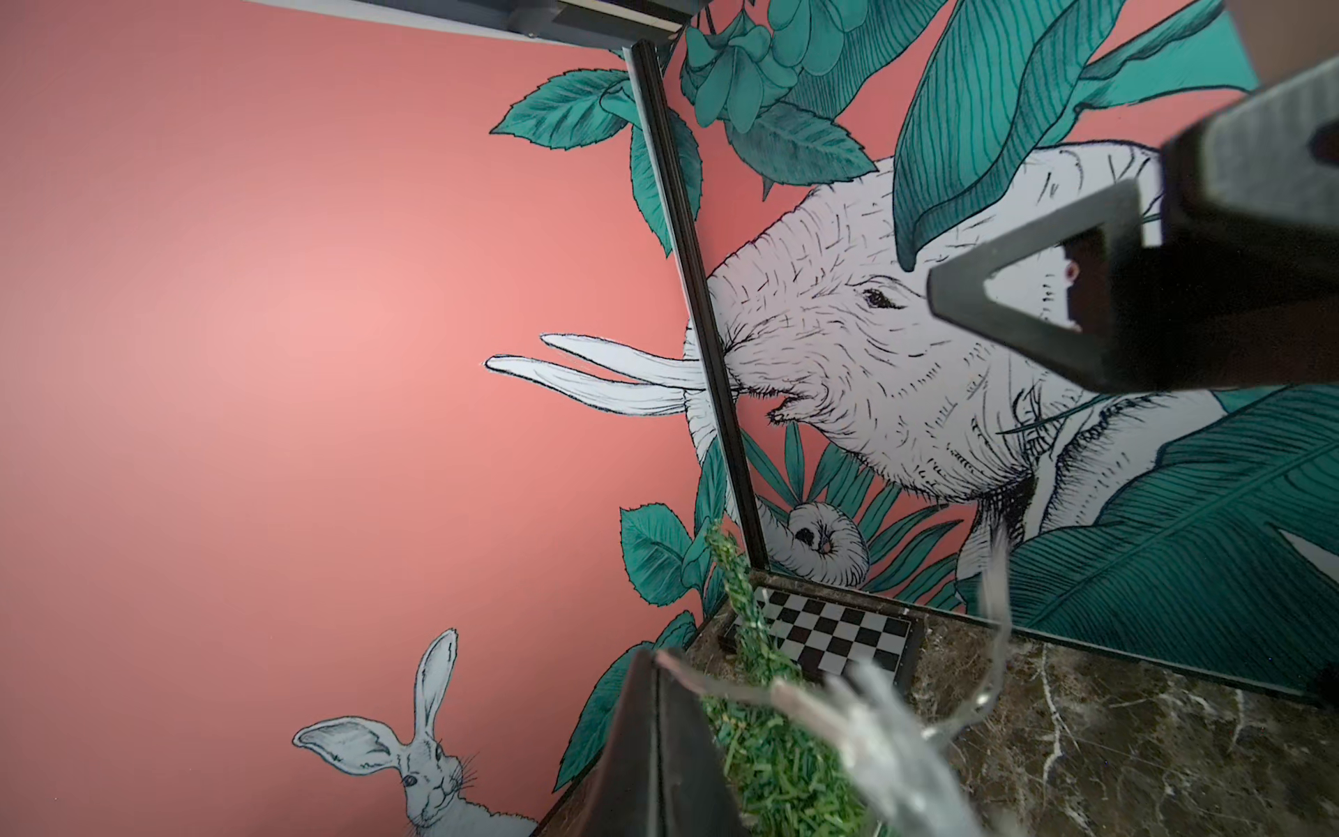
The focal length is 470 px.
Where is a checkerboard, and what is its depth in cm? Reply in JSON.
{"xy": [825, 635], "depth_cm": 72.5}
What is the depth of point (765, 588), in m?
0.865
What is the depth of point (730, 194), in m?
0.796
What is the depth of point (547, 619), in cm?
66.5
